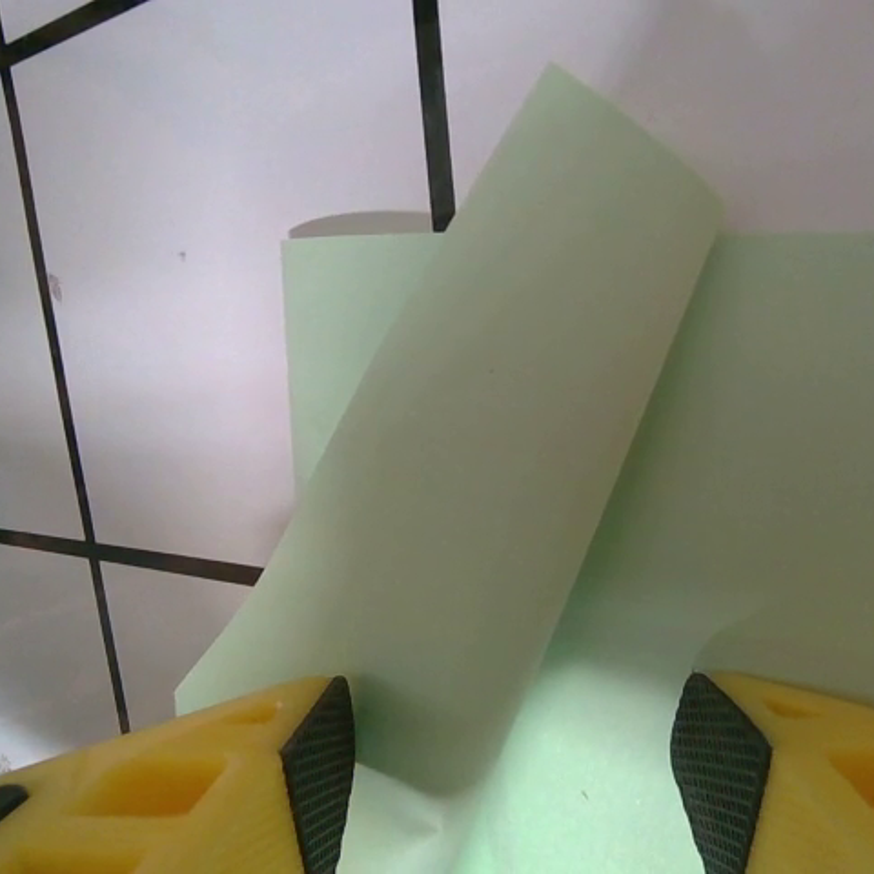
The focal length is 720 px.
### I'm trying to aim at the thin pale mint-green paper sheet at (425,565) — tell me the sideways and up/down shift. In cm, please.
left: 1.3 and up: 1.6

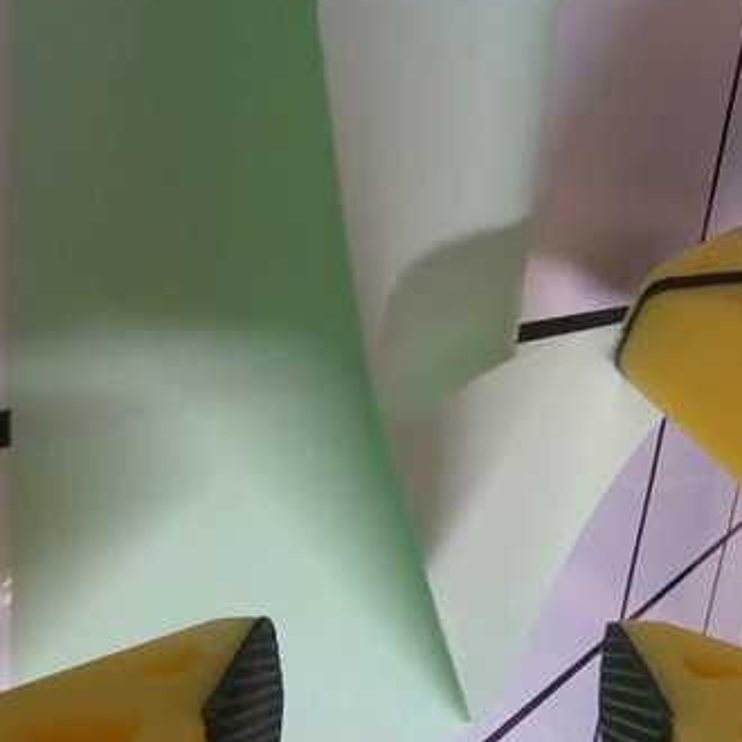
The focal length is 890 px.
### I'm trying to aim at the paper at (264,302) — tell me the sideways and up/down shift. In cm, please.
left: 2.2 and up: 2.6

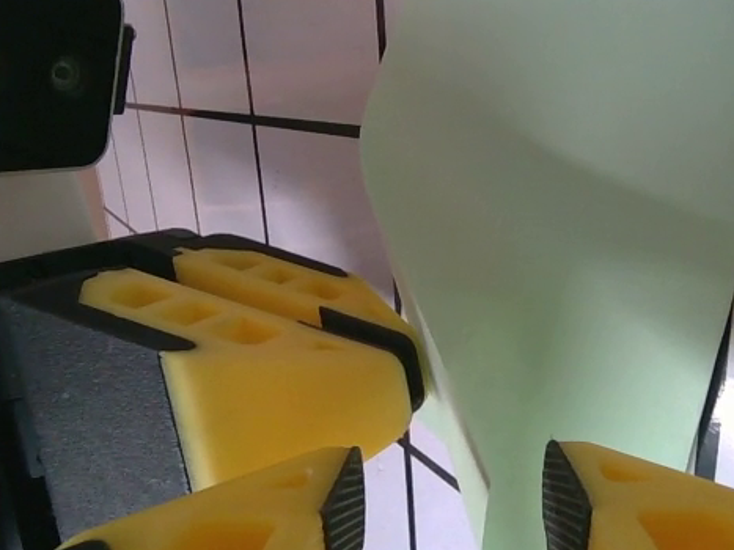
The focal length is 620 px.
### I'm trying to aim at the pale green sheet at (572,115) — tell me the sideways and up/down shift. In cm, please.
right: 2.3 and up: 4.1

